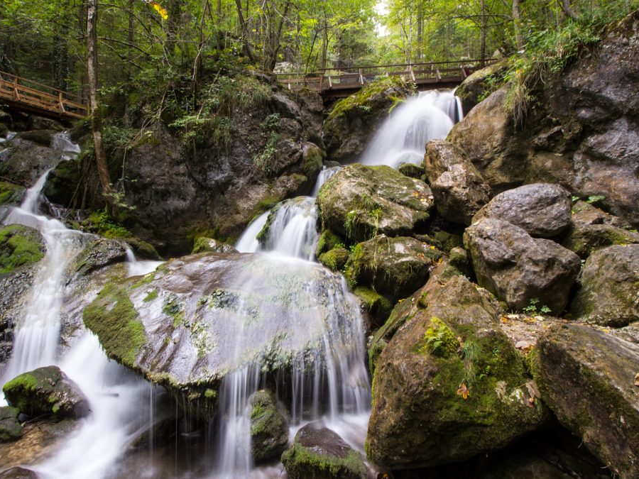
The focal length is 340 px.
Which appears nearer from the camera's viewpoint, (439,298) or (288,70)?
(439,298)

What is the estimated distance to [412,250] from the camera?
18.8 feet

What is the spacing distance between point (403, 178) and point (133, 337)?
610cm

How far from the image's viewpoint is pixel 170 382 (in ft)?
12.8

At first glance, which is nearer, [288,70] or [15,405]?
[15,405]

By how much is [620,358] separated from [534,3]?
16293 mm

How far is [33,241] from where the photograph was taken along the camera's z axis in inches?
257

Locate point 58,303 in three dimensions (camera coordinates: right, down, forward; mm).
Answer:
(-4586, 1120, 5578)

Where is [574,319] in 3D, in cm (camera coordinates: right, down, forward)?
(299, 95, 422)

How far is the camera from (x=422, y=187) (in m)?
7.44

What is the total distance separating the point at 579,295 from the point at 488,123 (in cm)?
426

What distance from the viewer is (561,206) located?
5.14 meters

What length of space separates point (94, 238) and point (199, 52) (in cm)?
594

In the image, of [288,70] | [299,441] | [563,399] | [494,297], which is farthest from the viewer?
[288,70]

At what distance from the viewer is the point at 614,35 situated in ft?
18.6

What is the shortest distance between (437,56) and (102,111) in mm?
23201

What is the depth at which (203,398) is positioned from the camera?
387 cm

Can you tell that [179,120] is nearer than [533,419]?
No

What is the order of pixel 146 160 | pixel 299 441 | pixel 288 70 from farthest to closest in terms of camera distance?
pixel 288 70, pixel 146 160, pixel 299 441

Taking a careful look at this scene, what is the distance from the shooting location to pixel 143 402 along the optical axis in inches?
179

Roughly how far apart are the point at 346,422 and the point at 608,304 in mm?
3308

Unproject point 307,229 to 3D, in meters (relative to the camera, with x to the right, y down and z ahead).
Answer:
(-0.31, -0.23, 7.67)

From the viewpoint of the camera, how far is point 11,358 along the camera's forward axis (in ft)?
16.4
